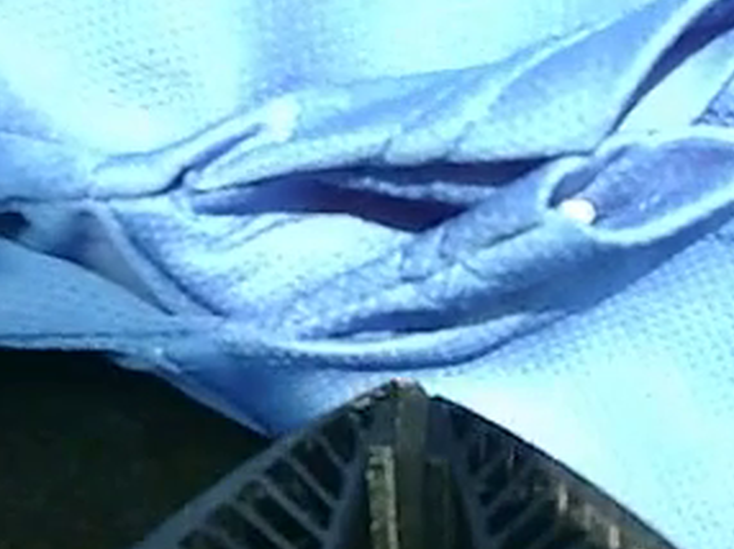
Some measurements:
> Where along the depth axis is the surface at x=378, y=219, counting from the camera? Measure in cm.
13.9
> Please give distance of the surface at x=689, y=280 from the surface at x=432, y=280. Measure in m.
0.031
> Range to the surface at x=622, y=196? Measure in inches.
5.2
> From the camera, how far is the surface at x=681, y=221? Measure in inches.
5.1
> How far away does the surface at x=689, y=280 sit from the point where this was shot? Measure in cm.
13.7
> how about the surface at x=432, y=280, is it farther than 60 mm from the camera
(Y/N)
Y.
